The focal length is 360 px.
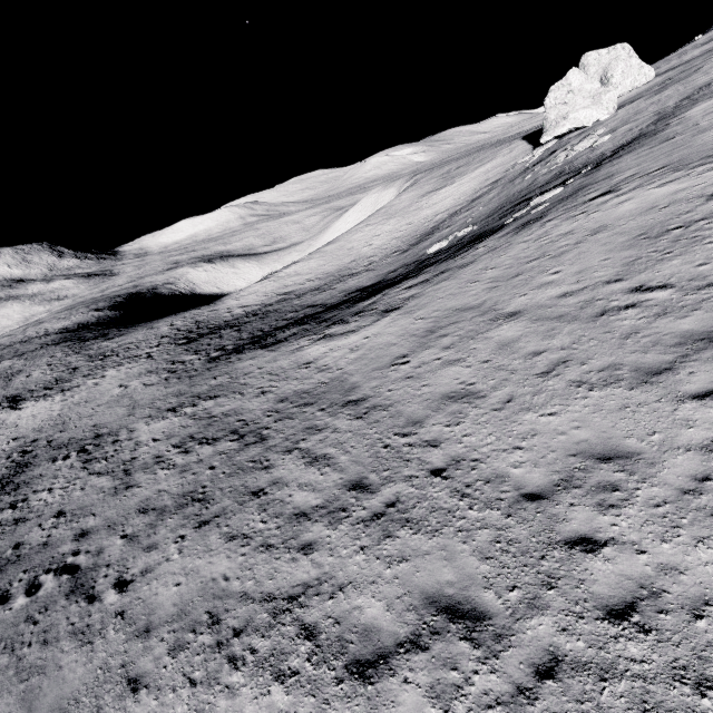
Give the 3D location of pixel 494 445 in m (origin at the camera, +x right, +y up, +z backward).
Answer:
(3.35, -2.16, -8.69)

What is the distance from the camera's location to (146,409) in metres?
23.6

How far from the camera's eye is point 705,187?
13.3m

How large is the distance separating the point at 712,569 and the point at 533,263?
42.1 ft

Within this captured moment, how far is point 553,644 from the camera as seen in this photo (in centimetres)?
521

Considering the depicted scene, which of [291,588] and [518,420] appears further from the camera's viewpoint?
[518,420]

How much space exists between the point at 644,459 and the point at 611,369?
280cm

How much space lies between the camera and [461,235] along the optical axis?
29.6 meters

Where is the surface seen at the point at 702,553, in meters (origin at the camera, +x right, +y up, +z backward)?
(5.14, -2.92, -5.30)

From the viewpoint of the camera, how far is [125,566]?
35.2 feet

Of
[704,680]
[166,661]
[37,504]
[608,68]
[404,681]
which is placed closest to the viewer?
[704,680]

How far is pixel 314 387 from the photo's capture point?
16109 mm

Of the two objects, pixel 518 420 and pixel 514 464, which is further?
pixel 518 420

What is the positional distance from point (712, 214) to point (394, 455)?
13228 mm

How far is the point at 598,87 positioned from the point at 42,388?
229 feet

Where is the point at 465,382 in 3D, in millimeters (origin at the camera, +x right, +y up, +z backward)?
(3404, -820, -11172)

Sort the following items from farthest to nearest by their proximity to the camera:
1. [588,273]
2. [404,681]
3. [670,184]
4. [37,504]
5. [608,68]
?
1. [608,68]
2. [37,504]
3. [670,184]
4. [588,273]
5. [404,681]

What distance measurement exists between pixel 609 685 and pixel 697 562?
222cm

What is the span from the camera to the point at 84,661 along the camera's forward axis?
8.41 meters

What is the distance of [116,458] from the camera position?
1809 cm

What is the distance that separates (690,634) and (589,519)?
1.84 m

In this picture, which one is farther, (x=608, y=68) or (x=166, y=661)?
(x=608, y=68)

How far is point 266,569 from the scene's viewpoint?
28.0 feet
